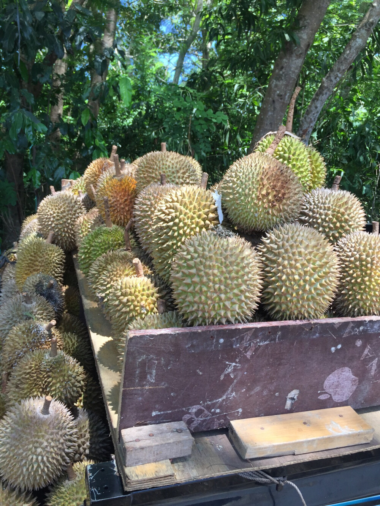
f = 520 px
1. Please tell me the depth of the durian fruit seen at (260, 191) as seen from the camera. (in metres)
1.25 m
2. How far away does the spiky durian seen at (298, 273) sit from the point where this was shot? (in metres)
1.12 m
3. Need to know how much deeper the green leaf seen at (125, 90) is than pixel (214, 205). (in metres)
1.58 m
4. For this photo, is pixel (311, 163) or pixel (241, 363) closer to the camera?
pixel (241, 363)
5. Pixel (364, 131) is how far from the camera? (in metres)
3.68 m
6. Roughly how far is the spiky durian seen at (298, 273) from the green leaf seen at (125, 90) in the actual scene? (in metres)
2.08 m
